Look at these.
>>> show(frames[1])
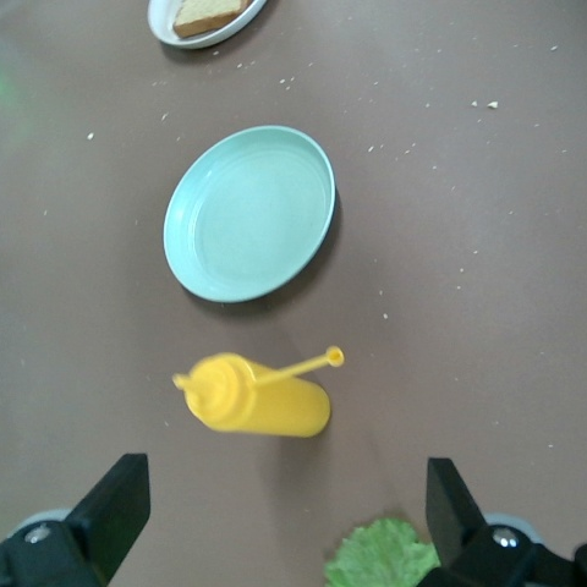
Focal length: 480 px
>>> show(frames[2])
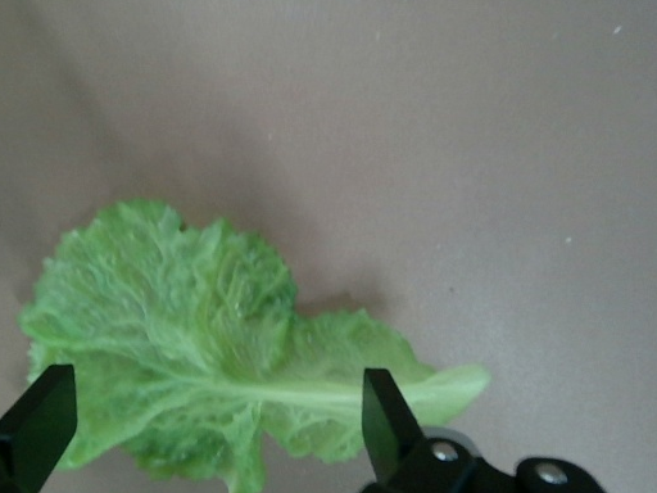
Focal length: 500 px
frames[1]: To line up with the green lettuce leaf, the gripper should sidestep right.
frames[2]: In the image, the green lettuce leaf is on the left.
